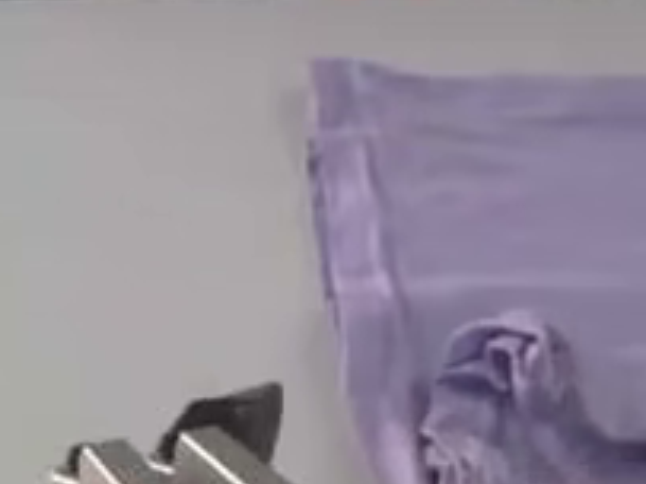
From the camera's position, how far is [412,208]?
35.7 centimetres

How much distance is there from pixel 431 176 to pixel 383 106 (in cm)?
5.6

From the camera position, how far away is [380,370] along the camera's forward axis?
0.29m

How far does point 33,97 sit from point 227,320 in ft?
0.53

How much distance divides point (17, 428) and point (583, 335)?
0.507ft

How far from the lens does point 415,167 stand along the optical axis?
378 mm

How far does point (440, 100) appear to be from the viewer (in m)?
0.42

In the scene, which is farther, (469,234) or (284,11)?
(284,11)

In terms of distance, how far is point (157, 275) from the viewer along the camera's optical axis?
12.90 inches

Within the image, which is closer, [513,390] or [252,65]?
[513,390]

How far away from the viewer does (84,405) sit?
282mm

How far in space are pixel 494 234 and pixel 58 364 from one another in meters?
0.14

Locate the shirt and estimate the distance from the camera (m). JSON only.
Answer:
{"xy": [494, 383], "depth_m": 0.278}

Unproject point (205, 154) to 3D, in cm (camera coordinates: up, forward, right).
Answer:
(3.2, 38.7, -4.2)

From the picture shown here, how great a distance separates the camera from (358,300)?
316 millimetres

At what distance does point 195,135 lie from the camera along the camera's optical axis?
0.40 m

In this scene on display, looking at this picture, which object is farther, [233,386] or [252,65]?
[252,65]

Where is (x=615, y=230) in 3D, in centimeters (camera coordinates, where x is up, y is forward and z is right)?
(0.4, 34.6, 9.9)
